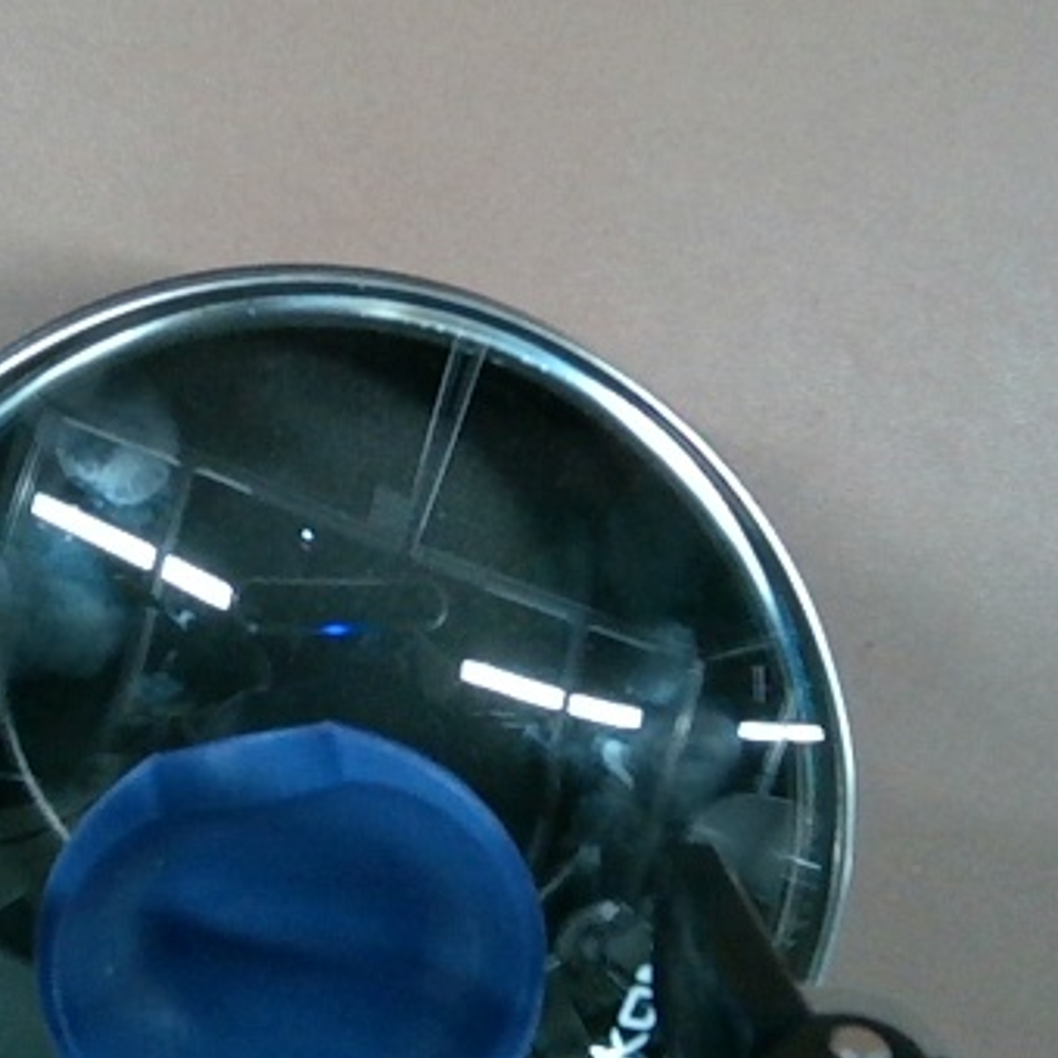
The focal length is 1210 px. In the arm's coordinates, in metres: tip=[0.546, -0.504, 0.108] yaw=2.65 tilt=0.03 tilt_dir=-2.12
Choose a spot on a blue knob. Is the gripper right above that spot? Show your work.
Blue knob: pixel (294, 953)
Spot straight below the gripper: (301, 911)
Gap right in the image ≈ 0.001 m
Gap up in the image ≈ 0.004 m
Image right, in the arm's axes = (cos(yaw), sin(yaw)) = (cos(2.65), sin(2.65)) = (-0.882, 0.472)
Image up, in the arm's axes = (-sin(yaw), cos(yaw)) = (-0.472, -0.882)
Move = gap right × image right + gap up × image up = 0.001 × (-0.882, 0.472) + 0.004 × (-0.472, -0.882) = (-0.003, -0.003) m
Goal = tip + move = (0.546, -0.504) + (-0.003, -0.003) = (0.543, -0.507) m
Length of the move = √((-0.003)² + (-0.003)²) = 0.004 m
Lined up (within 0.02 m)? 0.004 < 0.02, so yes
